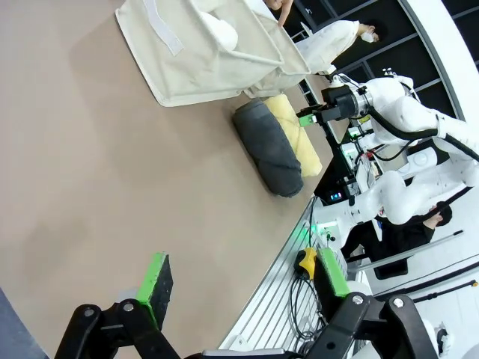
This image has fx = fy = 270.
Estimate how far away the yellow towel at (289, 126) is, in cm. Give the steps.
Real size ≈ 22.0 cm
Endpoints: (274, 97), (315, 175)
Size in the image = √((315 − 274)² + (175 − 97)²) = 88 px
Depth = focal length × real size / size in the image = 270 × 22.0 / 88 = 67.5 cm
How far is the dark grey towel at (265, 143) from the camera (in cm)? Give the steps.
Real size ≈ 20.2 cm
Endpoints: (245, 105), (294, 194)
Size in the image = √((294 − 245)² + (194 − 105)²) = 102 px
Depth = focal length × real size / size in the image = 270 × 20.2 / 102 = 53.5 cm
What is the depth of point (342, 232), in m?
1.02
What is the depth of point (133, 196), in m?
0.30
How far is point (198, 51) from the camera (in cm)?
33.7
